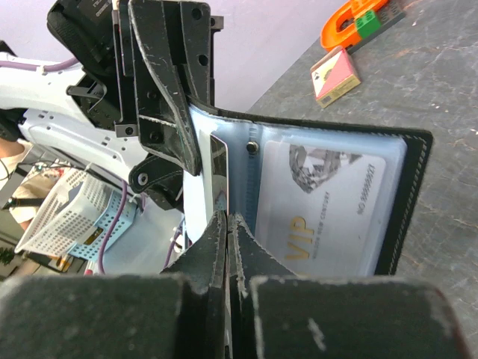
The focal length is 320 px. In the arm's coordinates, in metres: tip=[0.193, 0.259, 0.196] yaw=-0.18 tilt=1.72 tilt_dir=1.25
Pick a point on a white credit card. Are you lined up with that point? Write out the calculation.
White credit card: pixel (320, 187)
Spot straight below the gripper: (409, 347)
Gap right in the picture: about 0.037 m (measured parallel to the ground, though from here the point appears left of the landing spot)
Gap up in the picture: about 0.012 m
Picture right, in the arm's axes = (cos(yaw), sin(yaw)) = (cos(-0.18), sin(-0.18)) = (0.984, -0.179)
Picture up, in the arm's axes = (-sin(yaw), cos(yaw)) = (0.179, 0.984)
Move = gap right * picture right + gap up * picture up = 0.037 * (0.984, -0.179) + 0.012 * (0.179, 0.984) = (0.039, 0.005) m
New position = tip + move = (0.193, 0.259) + (0.039, 0.005) = (0.232, 0.264) m
Length of the move = sqrt(0.039^2 + 0.005^2) = 0.039 m
Lined up (within 0.02 m)? 0.039 >= 0.02, so no
